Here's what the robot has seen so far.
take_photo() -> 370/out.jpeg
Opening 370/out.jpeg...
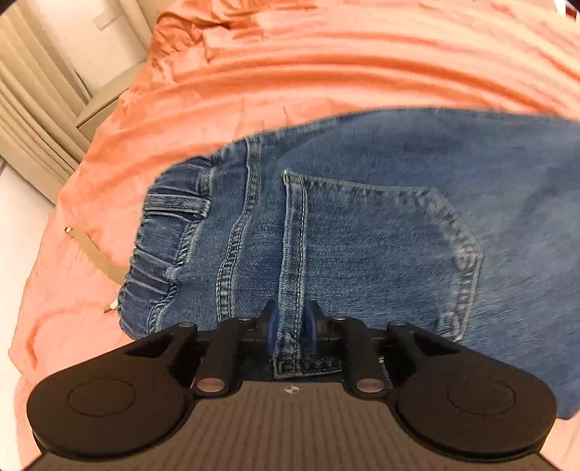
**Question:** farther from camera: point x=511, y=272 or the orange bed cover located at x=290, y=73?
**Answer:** The orange bed cover located at x=290, y=73

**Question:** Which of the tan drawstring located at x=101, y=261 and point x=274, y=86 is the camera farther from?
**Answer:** Point x=274, y=86

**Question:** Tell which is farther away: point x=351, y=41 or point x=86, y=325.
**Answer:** Point x=351, y=41

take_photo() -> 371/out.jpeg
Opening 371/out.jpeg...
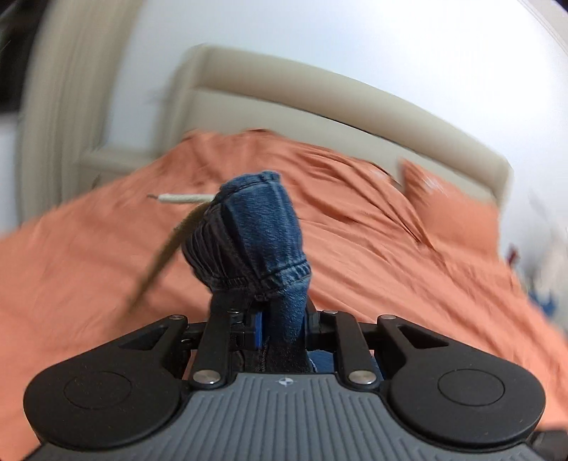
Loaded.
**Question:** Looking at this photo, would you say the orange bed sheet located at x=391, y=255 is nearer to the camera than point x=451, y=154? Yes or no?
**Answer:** Yes

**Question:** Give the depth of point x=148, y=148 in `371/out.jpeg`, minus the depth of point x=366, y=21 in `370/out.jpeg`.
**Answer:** 95.0 cm

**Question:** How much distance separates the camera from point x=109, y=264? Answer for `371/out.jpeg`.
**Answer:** 35.5 cm

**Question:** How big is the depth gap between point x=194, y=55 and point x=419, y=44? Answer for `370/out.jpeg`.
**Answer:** 18.1 cm

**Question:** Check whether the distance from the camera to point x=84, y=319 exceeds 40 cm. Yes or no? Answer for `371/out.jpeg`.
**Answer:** No

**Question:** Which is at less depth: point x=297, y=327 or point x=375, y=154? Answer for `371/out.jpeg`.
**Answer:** Point x=297, y=327

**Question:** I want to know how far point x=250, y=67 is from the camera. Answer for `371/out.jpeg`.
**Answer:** 106.8 cm

